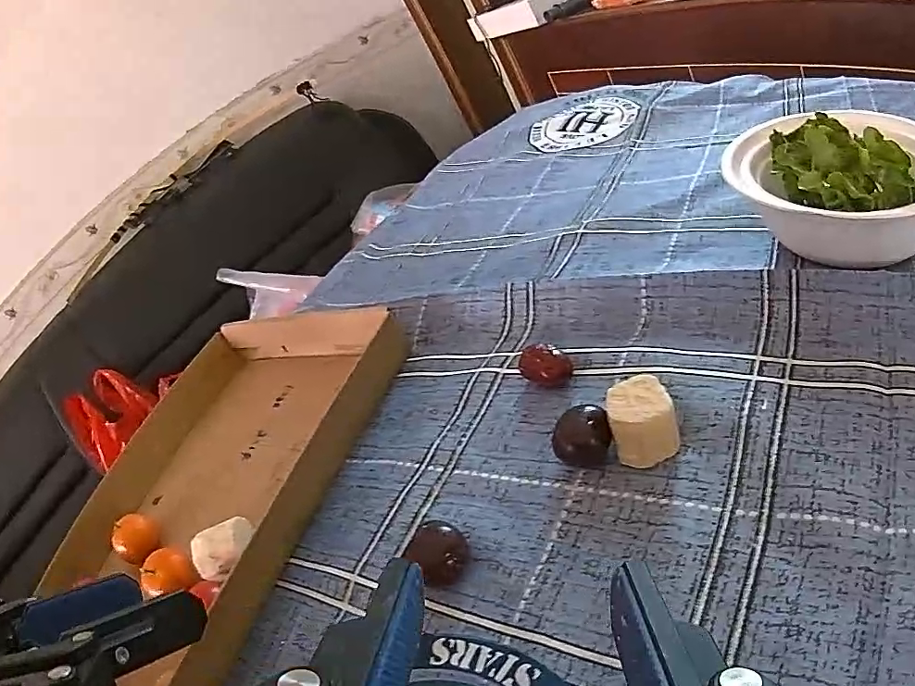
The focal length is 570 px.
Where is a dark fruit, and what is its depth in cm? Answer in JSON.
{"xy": [580, 436], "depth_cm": 24.6}
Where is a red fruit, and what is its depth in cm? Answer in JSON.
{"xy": [544, 365], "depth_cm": 29.3}
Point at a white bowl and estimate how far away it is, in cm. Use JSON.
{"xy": [843, 240], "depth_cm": 24.4}
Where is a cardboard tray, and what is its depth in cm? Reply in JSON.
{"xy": [271, 406], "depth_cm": 39.8}
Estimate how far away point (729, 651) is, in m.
0.17
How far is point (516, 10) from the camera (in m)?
0.87
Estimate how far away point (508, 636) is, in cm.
21.3
